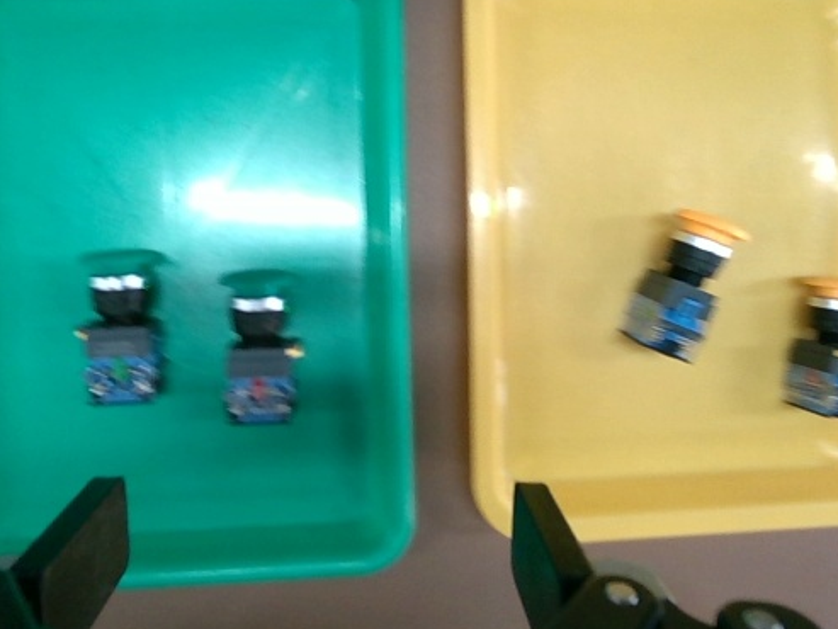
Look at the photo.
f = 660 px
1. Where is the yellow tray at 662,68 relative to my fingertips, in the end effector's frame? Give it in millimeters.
182 mm to the right, then 144 mm up, then 232 mm forward
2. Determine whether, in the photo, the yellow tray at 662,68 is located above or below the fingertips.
Above
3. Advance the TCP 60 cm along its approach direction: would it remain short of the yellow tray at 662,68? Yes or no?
No
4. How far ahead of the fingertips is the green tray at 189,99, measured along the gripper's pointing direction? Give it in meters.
0.212 m
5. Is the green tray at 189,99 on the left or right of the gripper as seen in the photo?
Left
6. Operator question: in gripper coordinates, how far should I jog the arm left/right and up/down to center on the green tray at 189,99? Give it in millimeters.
86 mm to the left, then 124 mm up
